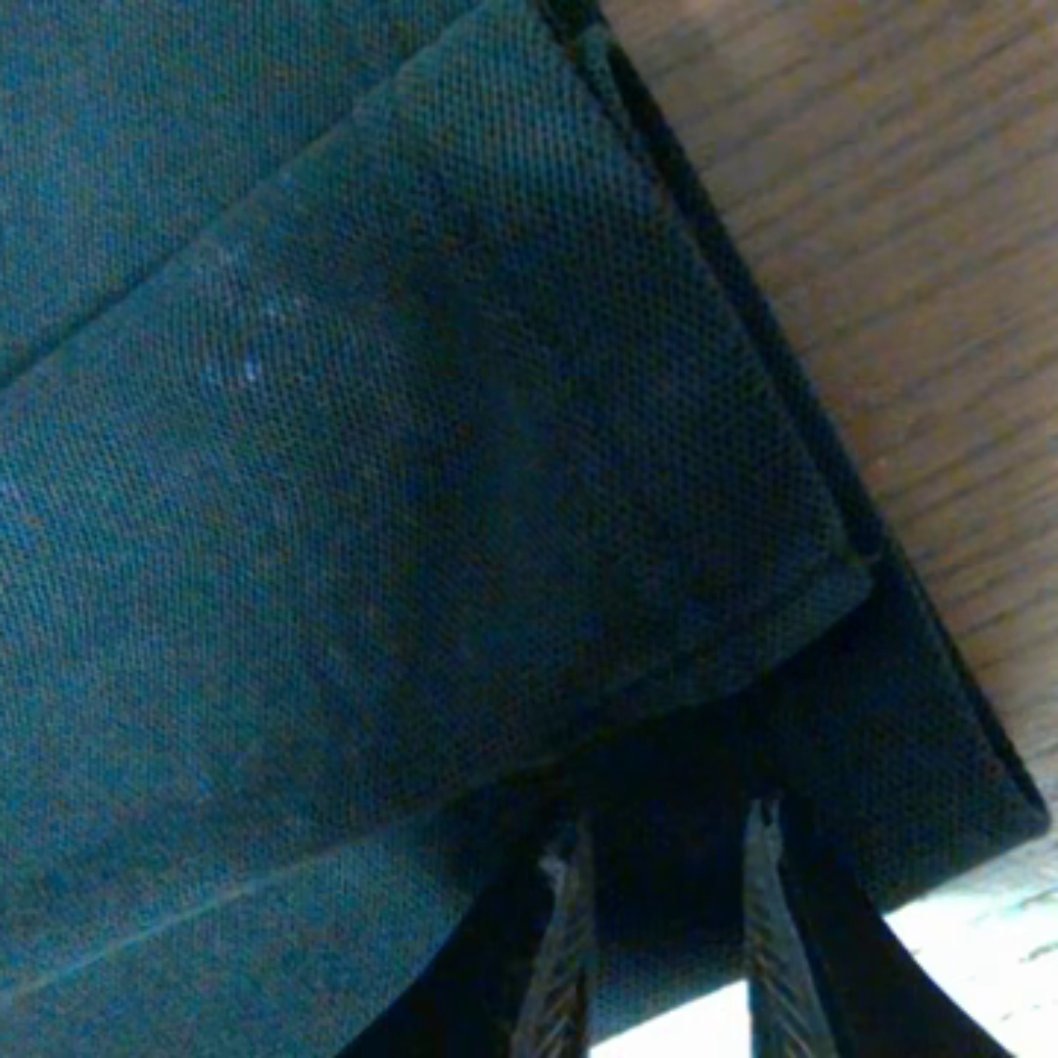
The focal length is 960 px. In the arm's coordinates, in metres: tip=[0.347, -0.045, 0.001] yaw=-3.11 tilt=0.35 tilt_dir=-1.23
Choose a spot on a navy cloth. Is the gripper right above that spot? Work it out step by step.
Navy cloth: pixel (295, 486)
Going straight down, the gripper lands at: (667, 845)
Offset right in the picture ≈ -0.040 m
Offset up in the picture ≈ 0.038 m
Picture right, in the arm's axes = (cos(yaw), sin(yaw)) = (cos(-3.11), sin(-3.11)) = (-1.000, -0.032)
Picture up, in the arm's axes = (-sin(yaw), cos(yaw)) = (0.032, -1.000)
Move = offset right × picture right + offset up × picture up = -0.040 × (-1.000, -0.032) + 0.038 × (0.032, -1.000) = (0.041, -0.037) m
Goal = tip + move = (0.347, -0.045) + (0.041, -0.037) = (0.388, -0.082) m
Distance to move = √(0.041² + (-0.037)²) = 0.055 m
Lined up (within 0.02 m)? 0.055 ≥ 0.02, so no
